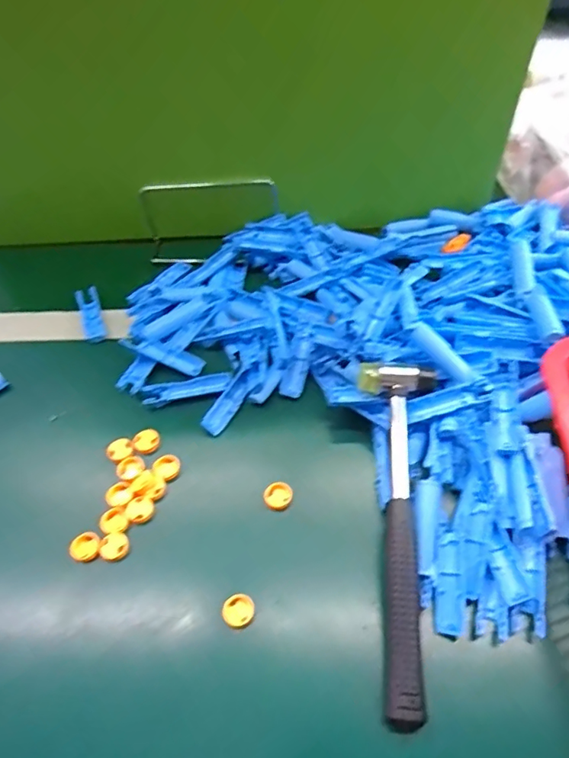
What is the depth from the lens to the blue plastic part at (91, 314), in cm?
53.1
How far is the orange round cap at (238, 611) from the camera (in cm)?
35.2
